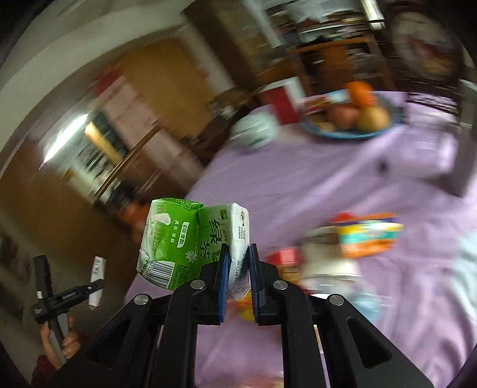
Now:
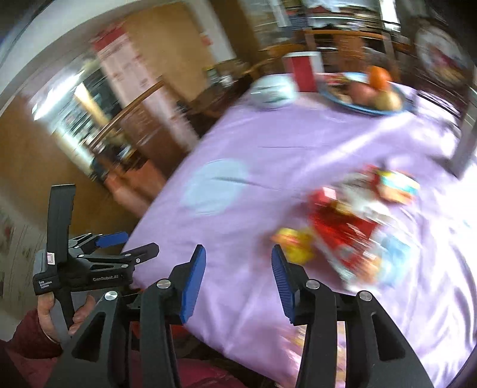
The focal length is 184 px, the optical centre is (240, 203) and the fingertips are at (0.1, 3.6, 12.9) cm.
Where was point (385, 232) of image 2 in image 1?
[349, 292]
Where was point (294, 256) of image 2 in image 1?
[247, 316]
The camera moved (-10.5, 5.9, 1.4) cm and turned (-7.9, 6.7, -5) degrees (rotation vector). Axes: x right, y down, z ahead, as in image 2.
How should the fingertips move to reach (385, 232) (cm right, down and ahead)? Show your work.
In image 1: (349, 292)
Lens distortion: too large to triangulate
Estimated depth ≈ 21.3 cm
Right of the camera ≈ 22.0 cm
Down from the camera ≈ 4.4 cm
Offset = (right, down, depth) - fingertips = (22.0, 4.4, 21.3) - (0.1, 3.6, 12.9) = (21.9, 0.8, 8.4) cm
If I closed now, would that point be between the fingertips? no
